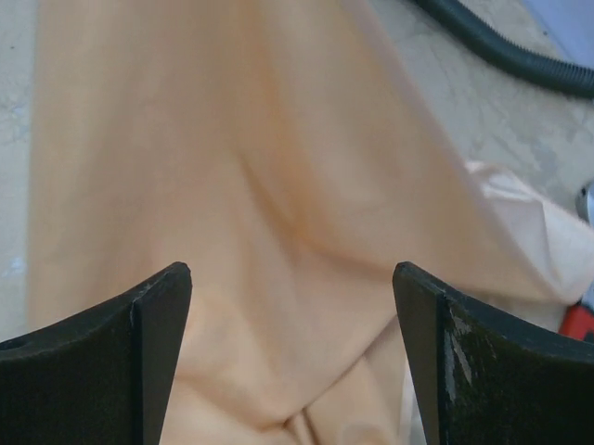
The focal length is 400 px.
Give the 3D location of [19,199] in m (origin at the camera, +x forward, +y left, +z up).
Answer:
(0.321, 0.223, 0.018)

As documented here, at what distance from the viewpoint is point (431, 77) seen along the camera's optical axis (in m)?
0.377

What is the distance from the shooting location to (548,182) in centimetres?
34.2

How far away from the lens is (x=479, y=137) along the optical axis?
355 millimetres

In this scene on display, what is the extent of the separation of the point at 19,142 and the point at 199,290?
0.210 metres

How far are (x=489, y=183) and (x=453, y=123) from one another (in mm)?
64

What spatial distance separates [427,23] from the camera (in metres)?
0.401

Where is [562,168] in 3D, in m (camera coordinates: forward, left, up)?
(0.347, -0.230, 0.047)

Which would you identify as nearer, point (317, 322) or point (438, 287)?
point (438, 287)

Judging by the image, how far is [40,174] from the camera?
12.77 inches

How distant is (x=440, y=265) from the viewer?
0.293m

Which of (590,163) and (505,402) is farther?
(590,163)

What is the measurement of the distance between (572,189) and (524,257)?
9.1 cm

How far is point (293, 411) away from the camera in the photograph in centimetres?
25.9

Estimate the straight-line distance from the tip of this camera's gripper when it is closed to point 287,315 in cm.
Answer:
14.1

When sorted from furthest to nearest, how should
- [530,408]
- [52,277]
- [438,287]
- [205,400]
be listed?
[52,277]
[205,400]
[438,287]
[530,408]

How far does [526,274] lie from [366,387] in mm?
147

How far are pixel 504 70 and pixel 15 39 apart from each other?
18.25 inches

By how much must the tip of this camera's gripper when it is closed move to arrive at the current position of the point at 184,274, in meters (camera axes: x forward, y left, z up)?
(-0.011, 0.037, 0.000)

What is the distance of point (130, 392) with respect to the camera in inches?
3.71

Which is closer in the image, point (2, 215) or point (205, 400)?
point (205, 400)

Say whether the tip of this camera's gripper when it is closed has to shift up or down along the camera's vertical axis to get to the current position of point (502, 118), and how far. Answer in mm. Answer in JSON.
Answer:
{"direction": "up", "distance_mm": 112}

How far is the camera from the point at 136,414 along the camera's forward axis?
98mm

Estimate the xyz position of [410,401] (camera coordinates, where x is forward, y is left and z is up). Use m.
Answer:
(0.275, -0.079, -0.124)

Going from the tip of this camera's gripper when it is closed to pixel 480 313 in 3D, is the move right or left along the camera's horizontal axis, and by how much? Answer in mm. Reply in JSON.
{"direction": "right", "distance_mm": 45}

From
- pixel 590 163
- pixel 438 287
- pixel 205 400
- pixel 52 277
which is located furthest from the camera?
pixel 590 163

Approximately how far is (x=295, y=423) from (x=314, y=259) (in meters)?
0.110
